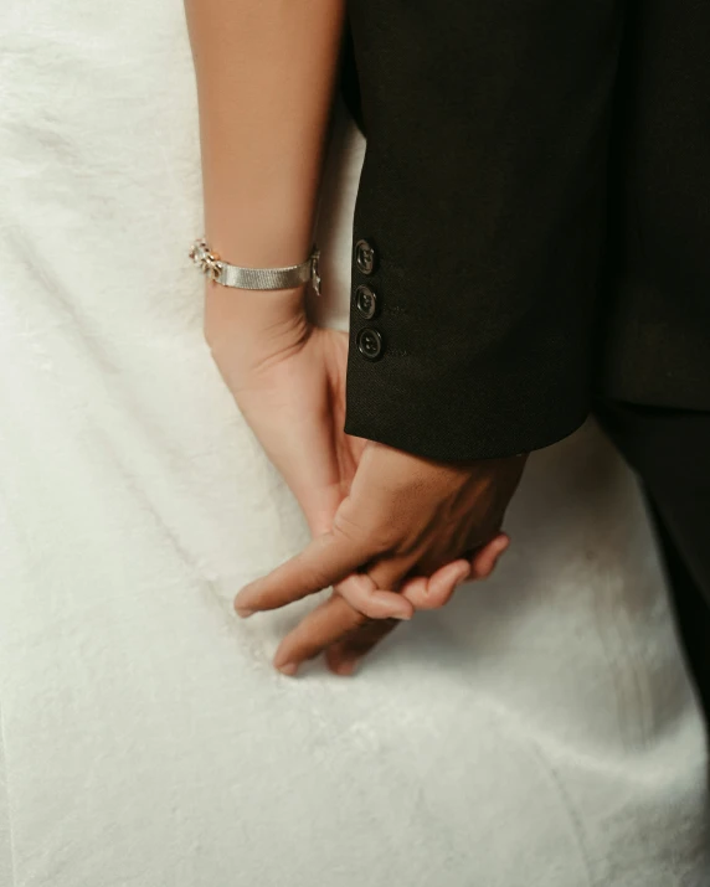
range to the silver bracelet: 74cm
the spot at <81, 694>/the spot at <598, 706> farther from lens: The spot at <598, 706>
true distance the spot at <81, 694> to the silver bracelet at <256, 273>: 22cm
the spot at <461, 125> z-depth: 64cm
